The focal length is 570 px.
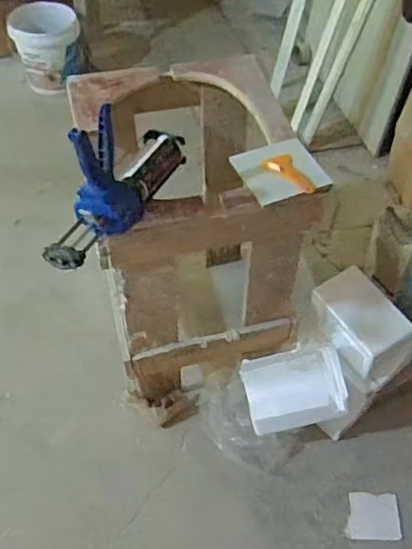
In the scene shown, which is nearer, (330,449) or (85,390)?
(330,449)

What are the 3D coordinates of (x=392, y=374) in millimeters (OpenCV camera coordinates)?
(466, 249, 1387)

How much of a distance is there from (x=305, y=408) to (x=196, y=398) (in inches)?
11.75

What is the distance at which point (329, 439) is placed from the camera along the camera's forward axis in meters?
1.440

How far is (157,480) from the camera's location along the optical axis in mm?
1412

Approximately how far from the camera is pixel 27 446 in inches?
58.10

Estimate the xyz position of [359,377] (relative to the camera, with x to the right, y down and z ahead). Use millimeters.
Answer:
(385, 258, 1397)

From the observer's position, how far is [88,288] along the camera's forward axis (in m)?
1.767

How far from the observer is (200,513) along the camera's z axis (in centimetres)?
137.3

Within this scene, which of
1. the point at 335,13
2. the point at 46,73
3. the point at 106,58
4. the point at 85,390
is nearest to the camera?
the point at 85,390

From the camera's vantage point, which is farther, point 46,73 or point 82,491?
point 46,73

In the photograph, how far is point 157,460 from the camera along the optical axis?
1.433m

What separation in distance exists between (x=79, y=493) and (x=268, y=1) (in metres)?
2.111

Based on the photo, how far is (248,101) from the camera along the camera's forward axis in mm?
1221

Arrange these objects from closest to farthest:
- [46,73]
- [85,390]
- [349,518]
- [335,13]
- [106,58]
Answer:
[349,518]
[85,390]
[335,13]
[46,73]
[106,58]

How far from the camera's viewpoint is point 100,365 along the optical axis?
5.402 ft

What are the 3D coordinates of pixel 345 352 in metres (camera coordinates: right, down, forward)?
(0.353, 0.197, 1.421)

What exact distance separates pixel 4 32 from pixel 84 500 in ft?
6.082

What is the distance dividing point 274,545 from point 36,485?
602mm

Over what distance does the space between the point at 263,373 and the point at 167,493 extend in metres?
0.388

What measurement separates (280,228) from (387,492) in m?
0.736

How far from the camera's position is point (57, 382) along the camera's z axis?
163.4cm

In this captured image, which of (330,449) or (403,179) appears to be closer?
(330,449)
